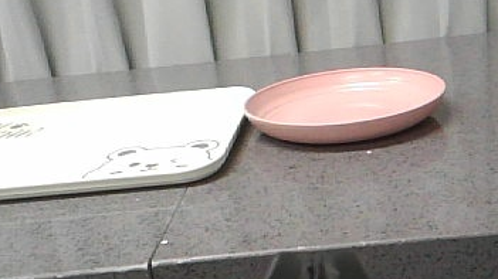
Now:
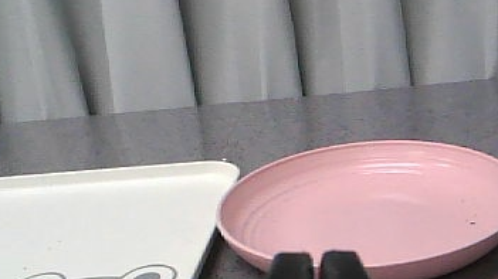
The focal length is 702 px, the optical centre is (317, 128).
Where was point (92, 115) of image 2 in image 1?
[132, 69]
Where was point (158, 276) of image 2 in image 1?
[207, 145]
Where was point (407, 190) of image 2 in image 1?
[372, 98]
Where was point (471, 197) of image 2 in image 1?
[414, 98]
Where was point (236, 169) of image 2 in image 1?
[252, 90]
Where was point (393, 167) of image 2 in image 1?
[363, 85]
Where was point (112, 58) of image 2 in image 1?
[148, 24]
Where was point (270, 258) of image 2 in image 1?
[280, 124]
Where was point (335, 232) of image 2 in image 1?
[322, 120]
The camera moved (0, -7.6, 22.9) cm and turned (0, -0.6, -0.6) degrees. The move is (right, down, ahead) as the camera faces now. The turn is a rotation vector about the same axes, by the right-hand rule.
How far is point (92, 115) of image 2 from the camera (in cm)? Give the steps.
Same point in image 1: (132, 69)
Lens distortion: small
Corrected for the turn = (132, 69) rotated by (0, 0.6, 0.6) degrees = (140, 67)
Disparity in x = 140 - 92 = 48 px
Pixels from centre = 140 - 317 = -177 px
Depth = (focal length * move right - pixels from centre * move ahead) / disparity = (702 * 0 - (-177) * 22.9) / 48 = (0 - (-4053.3)) / 48 = 4053.3 / 48 = 84.4 cm
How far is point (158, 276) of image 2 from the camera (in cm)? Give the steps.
Same point in image 1: (207, 145)
Lens distortion: small
Corrected for the turn = (207, 145) rotated by (0, 0.6, 0.6) degrees = (214, 144)
Disparity in y = 144 - 276 = -132 px
Pixels from centre = 144 - 128 = 16 px
Depth = (focal length * move down - pixels from centre * move ahead) / disparity = (702 * (-7.6) - 16 * 22.9) / (-132) = (-5335.2 - 366.4) / (-132) = -5701.6 / (-132) = 43.2 cm
